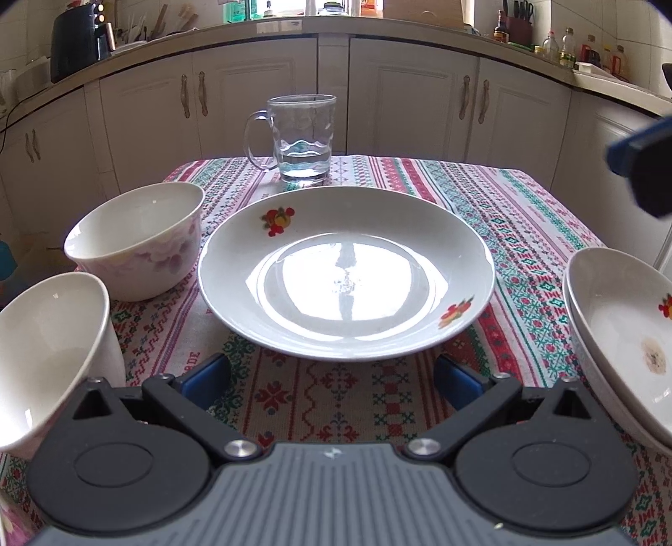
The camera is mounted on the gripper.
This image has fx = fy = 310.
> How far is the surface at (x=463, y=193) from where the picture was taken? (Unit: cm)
34.2
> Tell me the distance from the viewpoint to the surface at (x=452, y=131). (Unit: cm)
83.4
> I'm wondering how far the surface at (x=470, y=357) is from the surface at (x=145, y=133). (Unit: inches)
43.2
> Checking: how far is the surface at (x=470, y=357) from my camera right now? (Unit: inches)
6.3
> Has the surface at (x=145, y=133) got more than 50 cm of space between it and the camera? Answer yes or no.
yes
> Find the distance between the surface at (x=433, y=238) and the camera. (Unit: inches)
8.9
